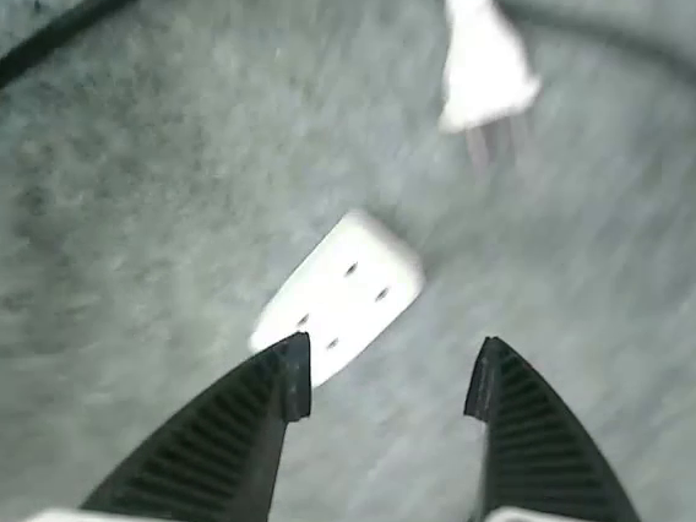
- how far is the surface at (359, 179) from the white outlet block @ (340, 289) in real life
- The actual distance between the white outlet block @ (340, 289) and the surface at (359, 179) is close to 3.4 cm.
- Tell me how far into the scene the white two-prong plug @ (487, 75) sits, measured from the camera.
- The depth of the white two-prong plug @ (487, 75) is 15.1 cm.
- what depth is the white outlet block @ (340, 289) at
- The white outlet block @ (340, 289) lies at roughly 16.7 cm from the camera.
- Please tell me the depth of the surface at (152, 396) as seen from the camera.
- By my estimate, the surface at (152, 396) is 20.2 cm from the camera.
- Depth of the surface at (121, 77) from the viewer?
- From the lens, the surface at (121, 77) is about 15.8 cm away.
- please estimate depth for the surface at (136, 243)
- The surface at (136, 243) sits 17.8 cm from the camera.
